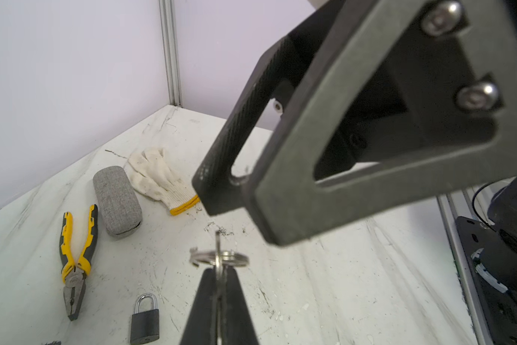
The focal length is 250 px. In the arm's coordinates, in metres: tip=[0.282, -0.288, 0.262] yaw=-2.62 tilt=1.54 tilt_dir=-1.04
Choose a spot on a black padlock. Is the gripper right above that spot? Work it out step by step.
Black padlock: pixel (144, 321)
Where the gripper would land: below the picture
Offset right in the picture ≈ -0.093 m
Offset up in the picture ≈ 0.108 m
Picture right, in the arm's axes = (cos(yaw), sin(yaw)) = (cos(-2.62), sin(-2.62)) = (-0.867, -0.498)
Picture up, in the arm's axes = (-sin(yaw), cos(yaw)) = (0.498, -0.867)
Move = offset right × picture right + offset up × picture up = -0.093 × (-0.867, -0.498) + 0.108 × (0.498, -0.867) = (0.134, -0.047) m
Target = tip + move = (0.282, -0.288) + (0.134, -0.047) = (0.416, -0.335) m
Distance to move = √(0.134² + (-0.047)²) = 0.142 m
Lined up (within 0.02 m)? 0.142 ≥ 0.02, so no
